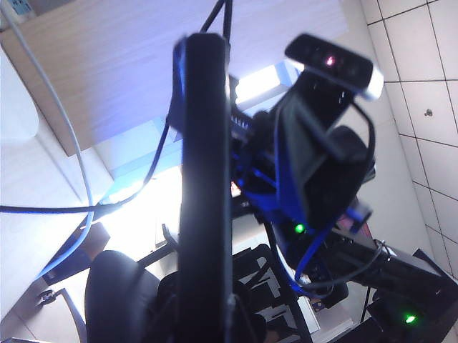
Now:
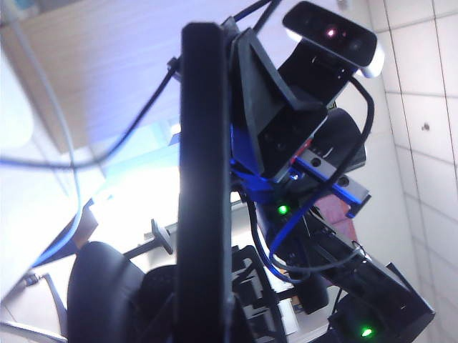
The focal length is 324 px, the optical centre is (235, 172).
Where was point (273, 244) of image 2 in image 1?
moved
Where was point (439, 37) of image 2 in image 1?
[433, 22]
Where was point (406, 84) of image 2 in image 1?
[405, 72]
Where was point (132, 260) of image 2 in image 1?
[146, 267]
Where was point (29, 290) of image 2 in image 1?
[47, 307]
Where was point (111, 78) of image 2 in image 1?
[112, 75]
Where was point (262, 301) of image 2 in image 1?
[280, 300]
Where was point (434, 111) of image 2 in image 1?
[435, 97]
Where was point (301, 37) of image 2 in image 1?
moved
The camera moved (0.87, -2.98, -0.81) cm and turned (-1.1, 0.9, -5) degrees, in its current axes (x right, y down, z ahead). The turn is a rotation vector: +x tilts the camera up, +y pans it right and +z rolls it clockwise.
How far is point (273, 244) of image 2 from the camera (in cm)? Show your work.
In image 1: it moved, so can't triangulate
Depth by eye ≈ 33.2 cm
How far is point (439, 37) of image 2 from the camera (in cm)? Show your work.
In image 1: (433, 22)
Lens distortion: small
Without the rotation = (433, 22) rotated by (1.1, -0.9, 5) degrees = (440, 34)
Disparity in y = 34 - 37 = -3 px, too small to triangulate
Depth by eye ≈ 257.6 cm
